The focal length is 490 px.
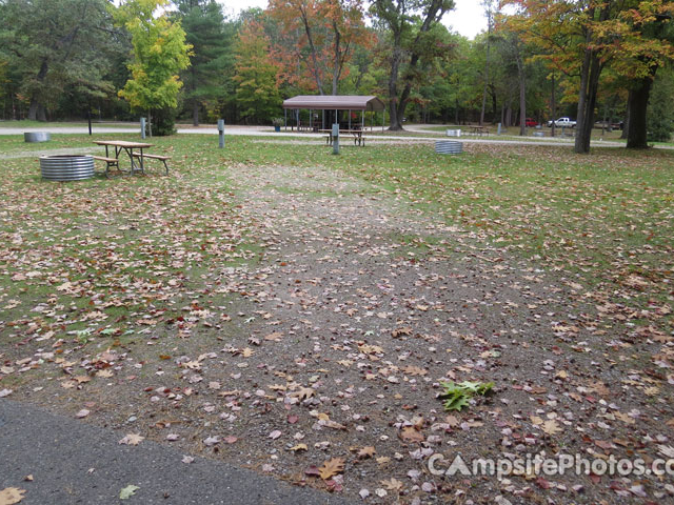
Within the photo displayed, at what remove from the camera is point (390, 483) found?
2.79 m

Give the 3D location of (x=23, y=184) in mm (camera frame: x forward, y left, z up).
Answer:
(11368, 7087, 1539)

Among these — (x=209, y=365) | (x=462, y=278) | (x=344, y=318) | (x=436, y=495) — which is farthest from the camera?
(x=462, y=278)

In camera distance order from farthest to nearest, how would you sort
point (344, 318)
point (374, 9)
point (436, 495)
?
point (374, 9), point (344, 318), point (436, 495)

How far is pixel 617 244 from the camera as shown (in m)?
7.29

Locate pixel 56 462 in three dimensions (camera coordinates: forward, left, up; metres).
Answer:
(2.94, 1.65, -1.23)

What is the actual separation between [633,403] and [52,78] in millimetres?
49053

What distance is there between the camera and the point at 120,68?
50547 mm

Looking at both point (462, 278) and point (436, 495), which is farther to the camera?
point (462, 278)

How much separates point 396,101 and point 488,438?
40014mm

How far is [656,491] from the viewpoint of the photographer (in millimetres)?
2686

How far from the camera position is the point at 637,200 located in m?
10.2

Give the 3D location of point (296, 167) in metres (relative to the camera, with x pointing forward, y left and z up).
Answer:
(15.02, 1.22, 2.57)

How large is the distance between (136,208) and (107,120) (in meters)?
53.8

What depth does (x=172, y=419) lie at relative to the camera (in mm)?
3389

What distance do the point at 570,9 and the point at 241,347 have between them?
19.8 meters

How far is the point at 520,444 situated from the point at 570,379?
1064mm

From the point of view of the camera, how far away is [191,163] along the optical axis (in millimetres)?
15480

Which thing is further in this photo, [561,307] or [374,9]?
[374,9]

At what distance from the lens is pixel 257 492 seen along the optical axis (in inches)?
107

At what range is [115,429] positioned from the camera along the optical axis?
3.27 m

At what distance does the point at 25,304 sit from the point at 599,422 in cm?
542
